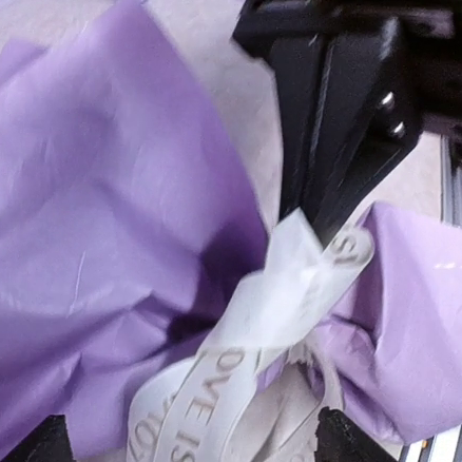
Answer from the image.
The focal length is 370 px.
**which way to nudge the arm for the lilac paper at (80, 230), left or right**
left

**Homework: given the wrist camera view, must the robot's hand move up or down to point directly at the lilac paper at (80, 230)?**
up

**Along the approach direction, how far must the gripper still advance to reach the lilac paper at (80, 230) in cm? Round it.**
approx. 7 centimeters

